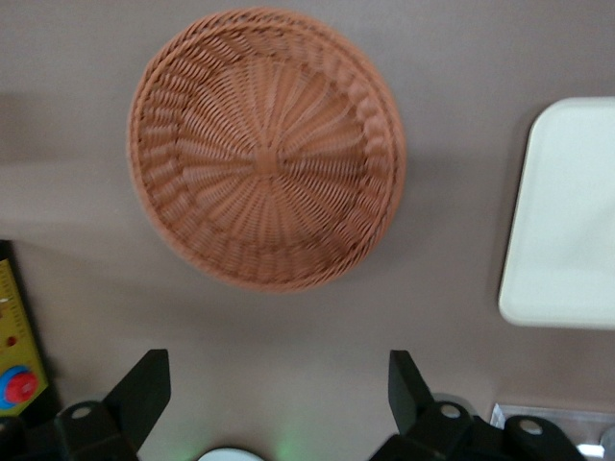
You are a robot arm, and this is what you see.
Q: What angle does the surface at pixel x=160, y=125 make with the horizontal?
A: 62 degrees
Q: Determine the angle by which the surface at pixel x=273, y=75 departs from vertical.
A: 90 degrees
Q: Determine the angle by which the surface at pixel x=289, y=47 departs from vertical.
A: 30 degrees
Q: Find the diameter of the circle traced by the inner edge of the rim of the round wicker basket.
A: 273 mm
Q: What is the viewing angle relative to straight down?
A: 22 degrees
